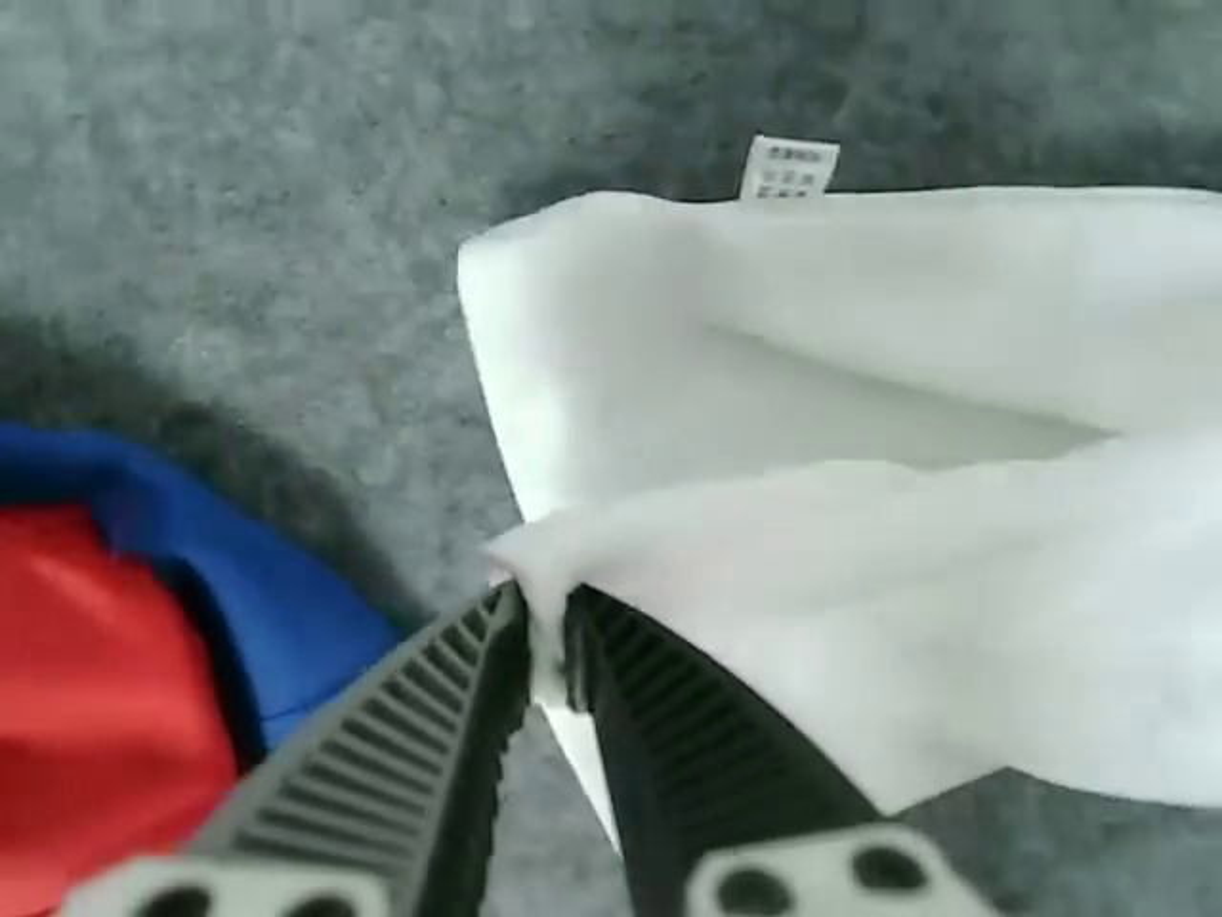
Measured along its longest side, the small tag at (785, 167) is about 1.7 centimetres.
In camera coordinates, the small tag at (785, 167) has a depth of 16.4 centimetres.
